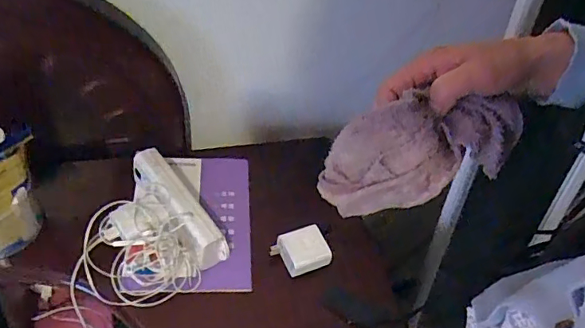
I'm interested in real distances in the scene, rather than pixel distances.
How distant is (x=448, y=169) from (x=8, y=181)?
0.456m

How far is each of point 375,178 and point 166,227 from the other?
30.0 cm

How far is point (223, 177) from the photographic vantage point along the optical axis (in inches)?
27.57

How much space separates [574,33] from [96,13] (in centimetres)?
45.7

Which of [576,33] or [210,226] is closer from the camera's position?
[576,33]

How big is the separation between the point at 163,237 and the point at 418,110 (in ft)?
1.140

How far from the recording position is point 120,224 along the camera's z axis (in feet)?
1.940

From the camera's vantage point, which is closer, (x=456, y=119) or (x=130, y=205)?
(x=456, y=119)

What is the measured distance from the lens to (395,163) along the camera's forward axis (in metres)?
0.367

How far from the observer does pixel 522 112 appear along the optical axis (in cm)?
39.9

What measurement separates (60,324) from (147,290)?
0.807ft

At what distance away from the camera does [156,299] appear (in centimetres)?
57.9

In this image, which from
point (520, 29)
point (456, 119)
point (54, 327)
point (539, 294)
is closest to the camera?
point (539, 294)

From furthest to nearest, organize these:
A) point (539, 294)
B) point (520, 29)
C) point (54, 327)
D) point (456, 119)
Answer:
point (54, 327)
point (520, 29)
point (456, 119)
point (539, 294)

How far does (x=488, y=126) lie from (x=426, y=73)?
0.212ft

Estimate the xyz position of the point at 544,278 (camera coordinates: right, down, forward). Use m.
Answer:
(0.178, 0.081, 0.346)

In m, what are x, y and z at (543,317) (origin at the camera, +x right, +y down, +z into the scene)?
(0.161, 0.098, 0.314)

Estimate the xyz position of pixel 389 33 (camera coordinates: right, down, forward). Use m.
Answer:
(0.148, -0.200, 0.749)

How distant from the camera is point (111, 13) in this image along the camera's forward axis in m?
0.529

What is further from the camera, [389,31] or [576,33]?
[389,31]

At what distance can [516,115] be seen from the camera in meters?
0.396

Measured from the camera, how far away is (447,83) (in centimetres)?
36.9

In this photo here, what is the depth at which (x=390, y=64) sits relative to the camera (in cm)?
79.2
